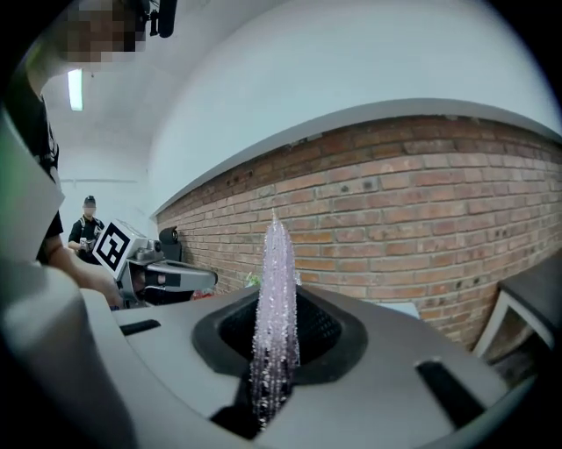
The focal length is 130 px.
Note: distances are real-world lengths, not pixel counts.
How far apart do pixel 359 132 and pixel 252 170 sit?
1.721 feet

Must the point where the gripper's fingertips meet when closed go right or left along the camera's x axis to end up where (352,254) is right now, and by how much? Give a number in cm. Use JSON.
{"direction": "right", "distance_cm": 27.0}

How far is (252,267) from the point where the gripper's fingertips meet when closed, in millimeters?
661

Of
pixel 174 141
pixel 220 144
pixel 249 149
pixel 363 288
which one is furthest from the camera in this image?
pixel 174 141

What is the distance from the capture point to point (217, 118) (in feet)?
1.95

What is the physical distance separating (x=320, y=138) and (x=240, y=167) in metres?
0.46

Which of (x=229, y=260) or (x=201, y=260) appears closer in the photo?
(x=229, y=260)

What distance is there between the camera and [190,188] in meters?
0.87

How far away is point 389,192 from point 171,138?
1.82 meters

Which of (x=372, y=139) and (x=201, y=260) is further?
(x=201, y=260)

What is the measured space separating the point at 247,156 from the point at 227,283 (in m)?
0.82

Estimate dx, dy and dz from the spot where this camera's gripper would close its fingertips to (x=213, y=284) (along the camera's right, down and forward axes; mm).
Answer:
(-97, 42, 71)

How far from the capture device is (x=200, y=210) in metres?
0.96

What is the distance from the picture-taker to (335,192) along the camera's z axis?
0.48 m

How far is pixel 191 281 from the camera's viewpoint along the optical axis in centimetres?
15.7

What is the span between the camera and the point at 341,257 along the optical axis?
483 mm

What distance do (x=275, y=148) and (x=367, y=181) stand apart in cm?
43.1

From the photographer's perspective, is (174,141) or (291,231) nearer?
(291,231)

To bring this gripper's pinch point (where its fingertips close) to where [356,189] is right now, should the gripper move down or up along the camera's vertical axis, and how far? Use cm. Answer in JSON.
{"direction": "up", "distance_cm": 16.9}

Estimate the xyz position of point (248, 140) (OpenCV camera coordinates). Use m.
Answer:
(-0.138, -0.333, 0.489)

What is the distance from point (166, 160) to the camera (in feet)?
3.56

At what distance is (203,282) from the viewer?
16.7cm

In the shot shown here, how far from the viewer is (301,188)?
0.55 m

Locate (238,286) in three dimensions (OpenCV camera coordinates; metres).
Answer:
(-0.287, 0.421, 0.794)

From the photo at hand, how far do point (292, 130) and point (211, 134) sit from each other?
515 millimetres

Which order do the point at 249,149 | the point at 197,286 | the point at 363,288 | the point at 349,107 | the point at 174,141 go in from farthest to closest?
the point at 174,141
the point at 249,149
the point at 363,288
the point at 349,107
the point at 197,286

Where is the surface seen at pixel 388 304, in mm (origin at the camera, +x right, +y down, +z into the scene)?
(401, 315, 376)
